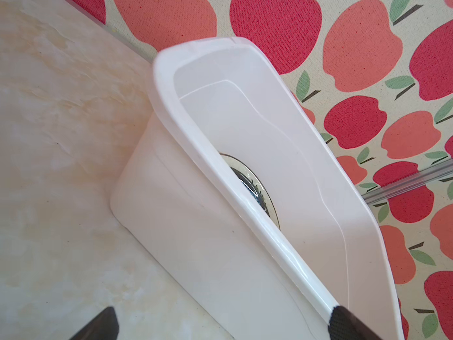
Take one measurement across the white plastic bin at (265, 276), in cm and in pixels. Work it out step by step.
True span ≈ 27.6 cm
Edge pixels: (175, 278), (339, 166)
Span in pixels = √((339 - 175)² + (278 - 166)²) = 199 px
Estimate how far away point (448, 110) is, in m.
0.565
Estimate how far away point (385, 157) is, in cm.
70.2
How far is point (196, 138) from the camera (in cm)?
13.0
